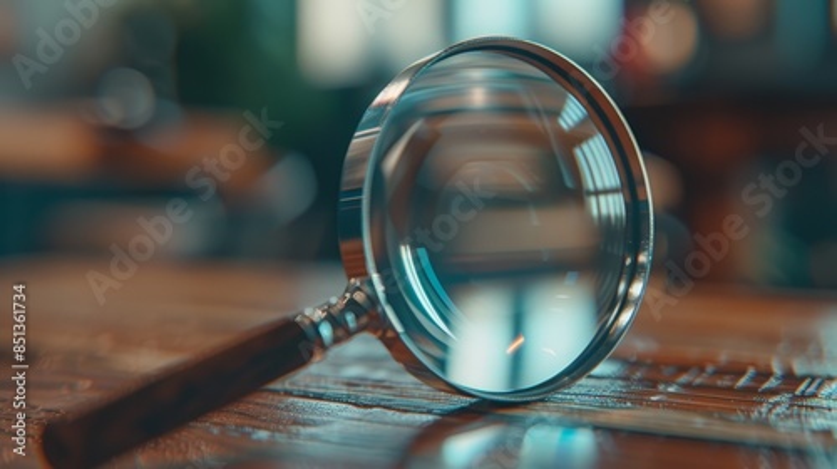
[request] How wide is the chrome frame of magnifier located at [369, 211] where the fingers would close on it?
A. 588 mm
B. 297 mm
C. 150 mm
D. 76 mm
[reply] D
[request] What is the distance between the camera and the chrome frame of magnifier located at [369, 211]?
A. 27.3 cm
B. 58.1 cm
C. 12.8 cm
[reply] A
